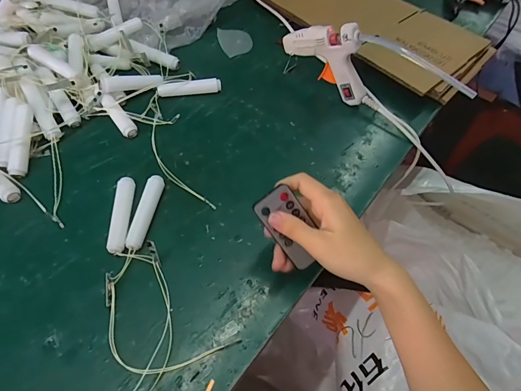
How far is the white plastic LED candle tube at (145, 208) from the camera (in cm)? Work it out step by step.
Edge pixels: (158, 175), (131, 249)
Real span ~ 8.8 cm
Span in pixels = sqrt((158 - 131)**2 + (249 - 175)**2) = 79 px
Focal length ~ 350 px
Depth = focal length * real span / span in pixels = 350 * 8.8 / 79 = 39.0 cm
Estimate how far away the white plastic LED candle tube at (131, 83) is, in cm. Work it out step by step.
Edge pixels: (99, 85), (163, 79)
Real span ~ 8.8 cm
Span in pixels = sqrt((163 - 99)**2 + (85 - 79)**2) = 64 px
Depth = focal length * real span / span in pixels = 350 * 8.8 / 64 = 48.1 cm
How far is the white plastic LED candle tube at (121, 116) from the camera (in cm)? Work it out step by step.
Edge pixels: (103, 94), (134, 137)
Real span ~ 6.9 cm
Span in pixels = sqrt((134 - 103)**2 + (137 - 94)**2) = 53 px
Depth = focal length * real span / span in pixels = 350 * 6.9 / 53 = 45.6 cm
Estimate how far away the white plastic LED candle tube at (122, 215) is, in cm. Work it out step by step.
Edge pixels: (127, 176), (113, 253)
Real span ~ 8.7 cm
Span in pixels = sqrt((127 - 113)**2 + (253 - 176)**2) = 78 px
Depth = focal length * real span / span in pixels = 350 * 8.7 / 78 = 39.0 cm
